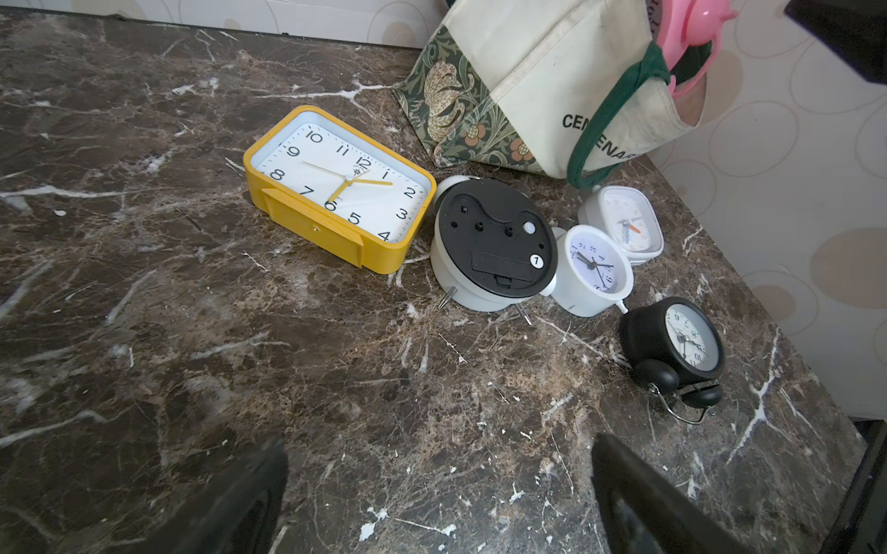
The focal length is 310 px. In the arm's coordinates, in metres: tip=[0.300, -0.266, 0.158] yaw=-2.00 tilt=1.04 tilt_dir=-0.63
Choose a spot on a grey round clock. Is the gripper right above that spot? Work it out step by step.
Grey round clock: pixel (495, 245)
Going straight down, the gripper lands at: (370, 465)
Gap right in the image ≈ 0.084 m
Gap up in the image ≈ 0.156 m
Image right, in the arm's axes = (cos(yaw), sin(yaw)) = (cos(-2.00), sin(-2.00)) = (-0.416, -0.909)
Image up, in the arm's axes = (-sin(yaw), cos(yaw)) = (0.909, -0.416)
Move = gap right × image right + gap up × image up = 0.084 × (-0.416, -0.909) + 0.156 × (0.909, -0.416) = (0.107, -0.141) m
Goal = tip + move = (0.300, -0.266) + (0.107, -0.141) = (0.407, -0.407) m
Length of the move = √(0.107² + (-0.141)²) = 0.177 m
Lined up (within 0.02 m)? 0.177 ≥ 0.02, so no
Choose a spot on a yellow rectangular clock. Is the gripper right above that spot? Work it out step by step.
Yellow rectangular clock: pixel (336, 192)
Going straight down, the gripper lands at: (370, 465)
Gap right in the image ≈ -0.055 m
Gap up in the image ≈ 0.190 m
Image right, in the arm's axes = (cos(yaw), sin(yaw)) = (cos(-2.00), sin(-2.00)) = (-0.416, -0.909)
Image up, in the arm's axes = (-sin(yaw), cos(yaw)) = (0.909, -0.416)
Move = gap right × image right + gap up × image up = -0.055 × (-0.416, -0.909) + 0.190 × (0.909, -0.416) = (0.196, -0.029) m
Goal = tip + move = (0.300, -0.266) + (0.196, -0.029) = (0.496, -0.295) m
Length of the move = √(0.196² + (-0.029)²) = 0.198 m
Lined up (within 0.02 m)? 0.198 ≥ 0.02, so no
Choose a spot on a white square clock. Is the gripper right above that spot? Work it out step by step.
White square clock: pixel (624, 222)
Going straight down, the gripper lands at: (370, 465)
Gap right in the image ≈ 0.275 m
Gap up in the image ≈ 0.242 m
Image right, in the arm's axes = (cos(yaw), sin(yaw)) = (cos(-2.00), sin(-2.00)) = (-0.416, -0.909)
Image up, in the arm's axes = (-sin(yaw), cos(yaw)) = (0.909, -0.416)
Move = gap right × image right + gap up × image up = 0.275 × (-0.416, -0.909) + 0.242 × (0.909, -0.416) = (0.106, -0.351) m
Goal = tip + move = (0.300, -0.266) + (0.106, -0.351) = (0.406, -0.617) m
Length of the move = √(0.106² + (-0.351)²) = 0.367 m
Lined up (within 0.02 m)? 0.367 ≥ 0.02, so no
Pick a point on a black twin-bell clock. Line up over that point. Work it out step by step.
Black twin-bell clock: pixel (677, 345)
Going straight down, the gripper lands at: (370, 465)
Gap right in the image ≈ 0.282 m
Gap up in the image ≈ 0.096 m
Image right, in the arm's axes = (cos(yaw), sin(yaw)) = (cos(-2.00), sin(-2.00)) = (-0.416, -0.909)
Image up, in the arm's axes = (-sin(yaw), cos(yaw)) = (0.909, -0.416)
Move = gap right × image right + gap up × image up = 0.282 × (-0.416, -0.909) + 0.096 × (0.909, -0.416) = (-0.030, -0.296) m
Goal = tip + move = (0.300, -0.266) + (-0.030, -0.296) = (0.270, -0.562) m
Length of the move = √((-0.030)² + (-0.296)²) = 0.298 m
Lined up before the move (within 0.02 m)? 0.298 ≥ 0.02, so no
